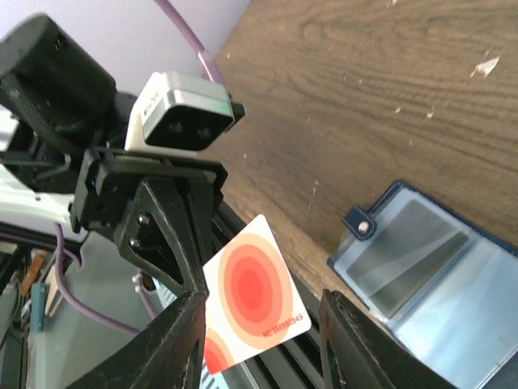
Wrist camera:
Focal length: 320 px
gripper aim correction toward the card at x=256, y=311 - 0.3 cm to the left, 4.1 cm down
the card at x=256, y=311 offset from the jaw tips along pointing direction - 3.9 cm
